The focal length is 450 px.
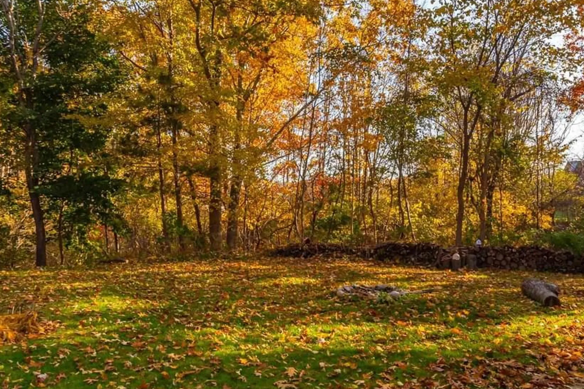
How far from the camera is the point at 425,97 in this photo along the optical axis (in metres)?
13.9

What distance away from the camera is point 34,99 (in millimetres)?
12047

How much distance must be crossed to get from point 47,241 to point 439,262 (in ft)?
39.2

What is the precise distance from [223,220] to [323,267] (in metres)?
6.93

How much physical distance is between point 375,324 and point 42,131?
1043 centimetres

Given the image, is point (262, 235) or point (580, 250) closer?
point (580, 250)

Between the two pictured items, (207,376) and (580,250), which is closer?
(207,376)

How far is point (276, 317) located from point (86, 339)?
2.52 meters

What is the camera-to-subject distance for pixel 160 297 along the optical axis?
7.54m

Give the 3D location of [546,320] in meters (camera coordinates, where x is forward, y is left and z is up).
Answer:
(6.77, -3.80, -1.91)

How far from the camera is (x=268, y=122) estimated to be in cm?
1631

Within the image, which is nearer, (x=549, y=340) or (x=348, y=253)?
(x=549, y=340)

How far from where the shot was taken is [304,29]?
579 inches

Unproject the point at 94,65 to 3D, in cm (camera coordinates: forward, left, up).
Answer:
(1296, 566, 365)

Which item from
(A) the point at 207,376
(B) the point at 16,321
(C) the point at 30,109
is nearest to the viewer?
(A) the point at 207,376

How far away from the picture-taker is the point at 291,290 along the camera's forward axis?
329 inches

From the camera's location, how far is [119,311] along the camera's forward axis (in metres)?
6.39

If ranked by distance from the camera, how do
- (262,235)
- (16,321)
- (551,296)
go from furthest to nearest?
(262,235) → (551,296) → (16,321)

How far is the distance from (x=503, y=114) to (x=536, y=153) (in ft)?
14.4

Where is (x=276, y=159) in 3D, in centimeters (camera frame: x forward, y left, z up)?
(1569, 56, 118)

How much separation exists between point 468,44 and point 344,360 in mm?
10721

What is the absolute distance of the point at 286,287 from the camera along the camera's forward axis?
8664 millimetres

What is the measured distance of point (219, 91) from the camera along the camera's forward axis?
11.7 m
